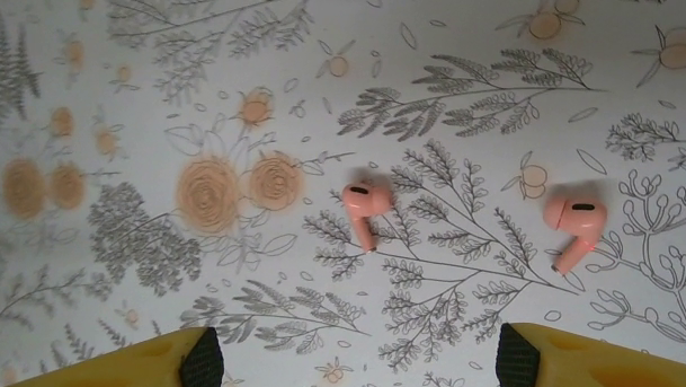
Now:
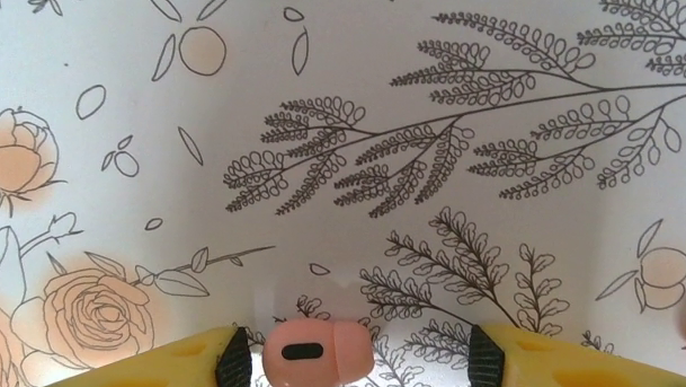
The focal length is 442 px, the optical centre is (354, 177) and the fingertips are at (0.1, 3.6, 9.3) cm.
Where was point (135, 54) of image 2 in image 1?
[311, 67]
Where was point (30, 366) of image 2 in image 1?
[240, 204]
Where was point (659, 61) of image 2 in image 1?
[527, 77]
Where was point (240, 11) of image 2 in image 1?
[355, 52]
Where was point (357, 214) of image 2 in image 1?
[392, 139]
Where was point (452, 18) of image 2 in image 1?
[438, 57]
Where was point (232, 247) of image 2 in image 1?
[337, 152]
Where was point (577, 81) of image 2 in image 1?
[491, 85]
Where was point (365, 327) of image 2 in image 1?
[390, 193]
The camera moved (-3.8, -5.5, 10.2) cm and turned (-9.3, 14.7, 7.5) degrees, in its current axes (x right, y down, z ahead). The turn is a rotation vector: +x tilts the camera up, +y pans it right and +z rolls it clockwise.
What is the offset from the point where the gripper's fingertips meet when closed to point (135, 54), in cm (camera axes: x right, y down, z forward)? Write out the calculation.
Match in image 1: (311, 67)
Lens distortion: small
With the camera's turn undone = (311, 67) rotated by (9.3, -14.7, -7.5) degrees = (163, -8)
Shift in y = -8 - 54 = -62 px
Pixels from centre = -8 - 177 = -185 px
Depth = (focal length * move down - pixels from centre * move ahead) / shift = (442 * (-5.5) - (-185) * 10.2) / (-62) = (-2431 - (-1887)) / (-62) = -544 / (-62) = 8.8 cm
Right of the camera = (x - centre x) * depth / focal length = (135 - 354) * 8.8 / 442 = -4.4 cm
Down from the camera = (y - centre y) * depth / focal length = (54 - 177) * 8.8 / 442 = -2.4 cm
Offset = (right, down, depth) - fingertips = (-4.4, -2.4, 8.8) - (0.1, 3.6, 9.3) = (-4.5, -6.0, -0.5) cm
Between the fingers? no
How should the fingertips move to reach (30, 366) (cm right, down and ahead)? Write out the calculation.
Match in image 1: (240, 204)
Lens distortion: small
With the camera's turn undone = (240, 204) rotated by (9.3, -14.7, -7.5) degrees = (108, 155)
Shift in y = 155 - 366 = -211 px
Pixels from centre = 155 - 177 = -22 px
Depth = (focal length * move down - pixels from centre * move ahead) / shift = (442 * (-5.5) - (-22) * 10.2) / (-211) = (-2431 - (-224.4)) / (-211) = -2206.6 / (-211) = 10.5 cm
Right of the camera = (x - centre x) * depth / focal length = (30 - 354) * 10.5 / 442 = -7.7 cm
Down from the camera = (y - centre y) * depth / focal length = (366 - 177) * 10.5 / 442 = 4.5 cm
Offset = (right, down, depth) - fingertips = (-7.7, 4.5, 10.5) - (0.1, 3.6, 9.3) = (-7.8, 0.9, 1.2) cm
Between the fingers? no
